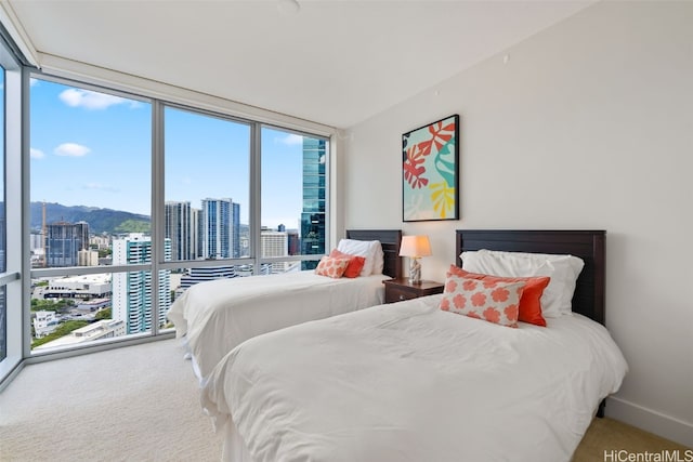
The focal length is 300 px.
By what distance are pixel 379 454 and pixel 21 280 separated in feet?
11.9

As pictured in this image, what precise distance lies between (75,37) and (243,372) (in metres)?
3.07

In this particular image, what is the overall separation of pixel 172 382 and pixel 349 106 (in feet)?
11.3

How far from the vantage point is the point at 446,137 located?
10.1ft

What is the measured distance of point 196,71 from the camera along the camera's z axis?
9.86ft

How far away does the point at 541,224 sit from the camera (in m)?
2.36

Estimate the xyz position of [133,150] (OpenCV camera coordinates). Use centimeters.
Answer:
(-236, -89, 336)

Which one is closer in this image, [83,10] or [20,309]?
[83,10]

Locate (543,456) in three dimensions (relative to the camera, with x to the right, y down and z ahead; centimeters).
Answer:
(66, 76, 102)

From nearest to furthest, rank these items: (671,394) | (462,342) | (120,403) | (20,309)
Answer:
(462,342) < (671,394) < (120,403) < (20,309)

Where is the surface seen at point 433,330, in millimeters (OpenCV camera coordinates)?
(480, 549, 1668)

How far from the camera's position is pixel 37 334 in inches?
114

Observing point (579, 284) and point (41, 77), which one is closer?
point (579, 284)

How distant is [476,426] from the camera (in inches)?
36.9

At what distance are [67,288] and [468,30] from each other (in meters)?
4.34

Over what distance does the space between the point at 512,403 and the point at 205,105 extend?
12.9 feet

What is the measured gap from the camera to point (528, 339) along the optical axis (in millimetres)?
1523

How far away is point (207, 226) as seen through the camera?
3.81 meters

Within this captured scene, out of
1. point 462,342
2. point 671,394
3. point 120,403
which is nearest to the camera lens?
point 462,342

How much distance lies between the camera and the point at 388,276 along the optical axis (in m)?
3.69

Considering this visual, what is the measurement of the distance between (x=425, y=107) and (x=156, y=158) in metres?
3.07

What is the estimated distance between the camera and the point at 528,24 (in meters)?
2.28

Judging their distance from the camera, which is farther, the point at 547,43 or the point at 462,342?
the point at 547,43
